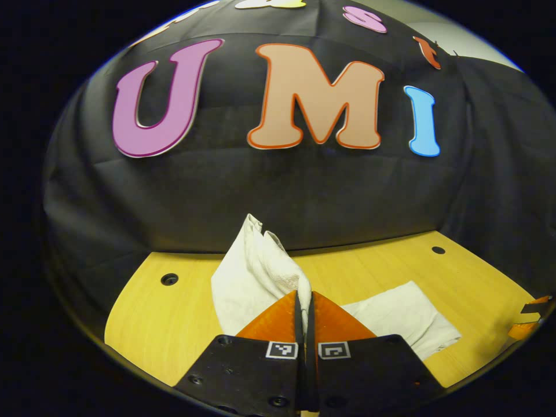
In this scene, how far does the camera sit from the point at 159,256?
0.49 m

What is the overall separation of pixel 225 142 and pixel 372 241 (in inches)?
20.58

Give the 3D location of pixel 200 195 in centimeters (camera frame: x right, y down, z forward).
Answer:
(-17.6, -3.3, 38.9)

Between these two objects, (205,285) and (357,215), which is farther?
(357,215)

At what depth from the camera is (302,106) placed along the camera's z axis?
326mm

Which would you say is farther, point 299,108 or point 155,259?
point 155,259

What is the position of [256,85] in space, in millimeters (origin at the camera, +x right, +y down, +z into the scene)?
(-57, -281, 297)

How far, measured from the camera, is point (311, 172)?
395mm

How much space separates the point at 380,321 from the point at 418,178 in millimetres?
479

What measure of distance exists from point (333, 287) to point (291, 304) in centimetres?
31.0

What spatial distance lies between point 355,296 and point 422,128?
57.7 cm

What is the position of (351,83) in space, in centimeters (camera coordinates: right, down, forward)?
(15.6, -34.1, 32.0)

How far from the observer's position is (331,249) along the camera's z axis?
0.52m

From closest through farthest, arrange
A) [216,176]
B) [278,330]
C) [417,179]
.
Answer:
[278,330] < [216,176] < [417,179]

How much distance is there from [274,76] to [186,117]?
20.0cm

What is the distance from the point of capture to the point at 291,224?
17.90 inches

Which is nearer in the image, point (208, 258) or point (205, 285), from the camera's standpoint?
point (205, 285)

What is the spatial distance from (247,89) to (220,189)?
0.802ft

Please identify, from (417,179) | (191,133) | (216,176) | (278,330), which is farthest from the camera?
(417,179)

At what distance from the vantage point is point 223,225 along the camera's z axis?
1.436ft

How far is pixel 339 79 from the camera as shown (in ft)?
1.01

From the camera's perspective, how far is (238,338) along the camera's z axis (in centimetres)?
6.3

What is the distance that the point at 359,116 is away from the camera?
0.35 metres
